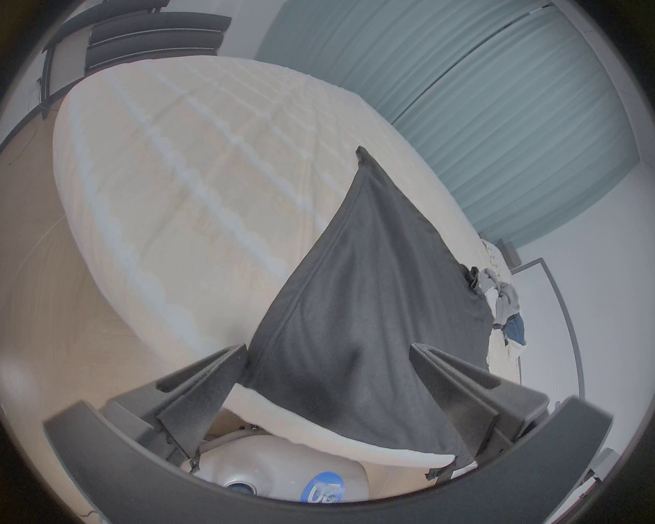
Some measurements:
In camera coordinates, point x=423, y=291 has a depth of 22.9 cm.
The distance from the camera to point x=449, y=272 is 32.6 cm.
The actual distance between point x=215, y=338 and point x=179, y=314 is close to 2.7 cm.
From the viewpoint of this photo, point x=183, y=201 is 10.9 cm away.
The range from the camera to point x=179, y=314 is 8.8 cm.
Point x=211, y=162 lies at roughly 13.5 cm from the camera.
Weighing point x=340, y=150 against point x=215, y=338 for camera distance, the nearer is point x=215, y=338.
